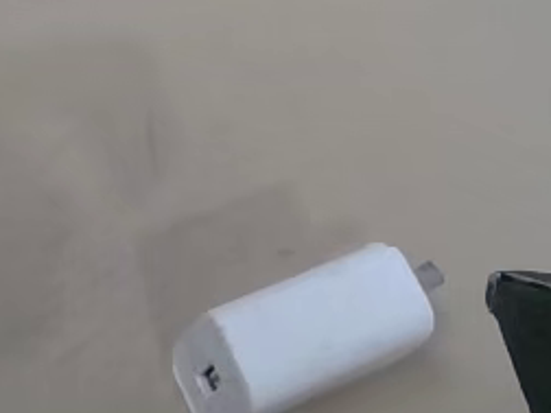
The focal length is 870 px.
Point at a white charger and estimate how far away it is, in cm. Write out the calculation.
Location: (329, 326)
Edges: (288, 281), (336, 388)
Size in the image = √((336 - 288)² + (388 - 281)²) = 117 px
Real size ≈ 2.5 cm
Depth = focal length × real size / size in the image = 870 × 2.5 / 117 = 18.6 cm
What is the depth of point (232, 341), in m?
0.169
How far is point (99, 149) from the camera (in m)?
0.215
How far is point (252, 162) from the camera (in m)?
0.225
